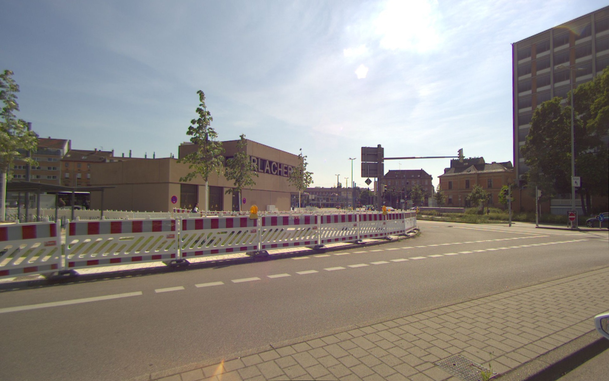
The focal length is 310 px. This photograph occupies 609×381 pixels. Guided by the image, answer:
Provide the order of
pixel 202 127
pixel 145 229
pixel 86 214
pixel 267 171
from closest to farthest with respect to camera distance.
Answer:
1. pixel 145 229
2. pixel 202 127
3. pixel 86 214
4. pixel 267 171

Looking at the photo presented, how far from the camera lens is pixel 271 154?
35.0 m

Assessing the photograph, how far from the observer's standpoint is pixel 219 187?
27343 mm

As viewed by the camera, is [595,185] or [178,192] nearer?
[178,192]

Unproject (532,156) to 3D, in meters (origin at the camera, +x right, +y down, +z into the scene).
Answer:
(31.62, -4.86, 43.82)

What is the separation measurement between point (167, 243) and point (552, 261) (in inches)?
451

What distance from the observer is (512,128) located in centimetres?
7209

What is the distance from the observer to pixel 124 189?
23.9m

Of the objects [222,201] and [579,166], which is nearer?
[222,201]

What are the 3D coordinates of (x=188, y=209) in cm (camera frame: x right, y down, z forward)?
(-759, 103, 2010)

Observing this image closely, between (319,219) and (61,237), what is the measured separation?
40.8 ft

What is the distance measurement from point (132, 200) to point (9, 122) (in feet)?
46.7

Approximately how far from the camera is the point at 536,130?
45.0 metres

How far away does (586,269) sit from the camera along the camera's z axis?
6.06m

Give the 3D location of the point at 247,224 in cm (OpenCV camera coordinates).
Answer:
(-163, 83, 853)

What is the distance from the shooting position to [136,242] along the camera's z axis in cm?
1363

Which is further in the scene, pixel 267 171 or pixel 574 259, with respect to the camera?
pixel 267 171

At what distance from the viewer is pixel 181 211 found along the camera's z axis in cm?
1918

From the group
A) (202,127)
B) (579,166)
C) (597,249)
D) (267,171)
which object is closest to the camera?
(597,249)

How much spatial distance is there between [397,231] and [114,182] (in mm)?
21739

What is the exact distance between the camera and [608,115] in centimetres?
3608

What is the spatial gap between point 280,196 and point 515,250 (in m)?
29.0

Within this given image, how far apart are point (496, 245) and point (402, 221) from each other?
15.6 feet
